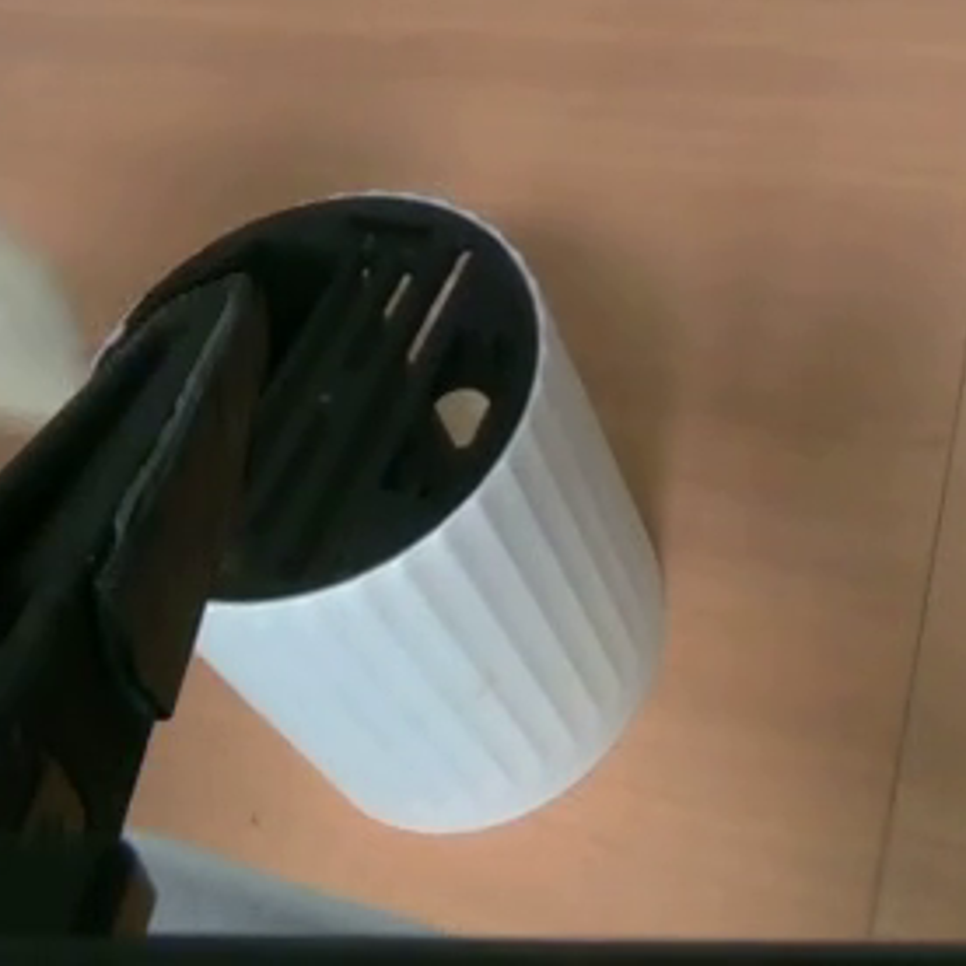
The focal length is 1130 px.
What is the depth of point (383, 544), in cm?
30.9
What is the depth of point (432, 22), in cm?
81.2
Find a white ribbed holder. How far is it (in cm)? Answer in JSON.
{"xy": [449, 673], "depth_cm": 34.6}
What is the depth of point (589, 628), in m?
0.405
